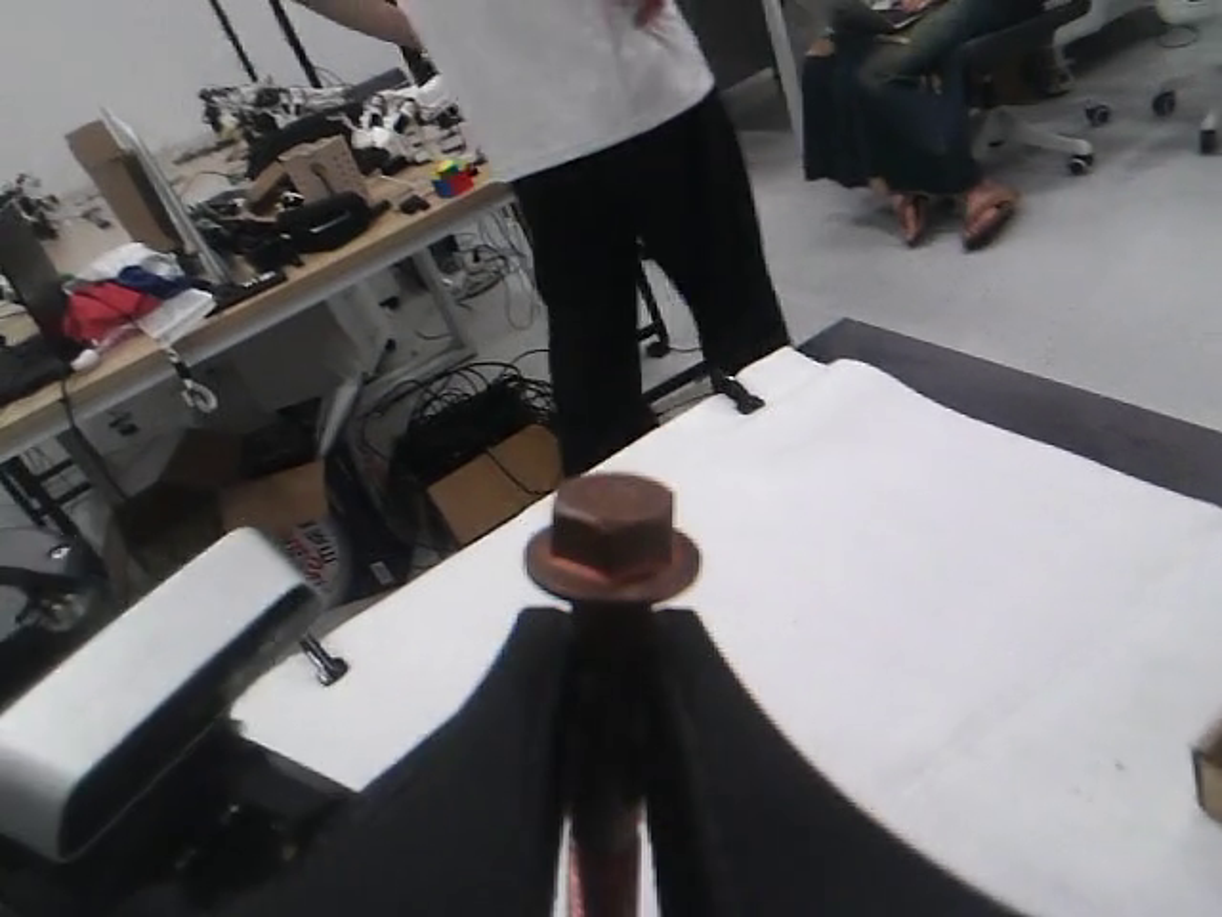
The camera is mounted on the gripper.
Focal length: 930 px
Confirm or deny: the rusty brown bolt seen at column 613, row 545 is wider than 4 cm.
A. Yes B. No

B.

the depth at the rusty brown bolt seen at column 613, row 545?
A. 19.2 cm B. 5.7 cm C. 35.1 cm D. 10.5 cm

D.

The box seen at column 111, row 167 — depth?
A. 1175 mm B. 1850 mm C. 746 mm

B.

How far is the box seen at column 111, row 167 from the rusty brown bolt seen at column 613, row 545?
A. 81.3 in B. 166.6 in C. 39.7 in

A.

